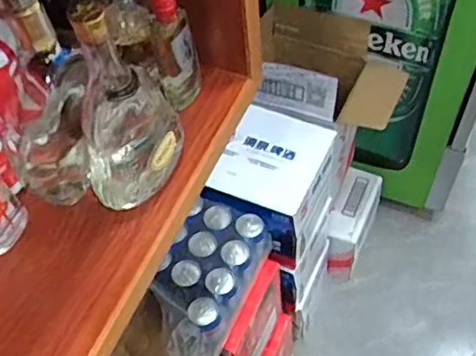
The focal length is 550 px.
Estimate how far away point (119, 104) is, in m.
0.527
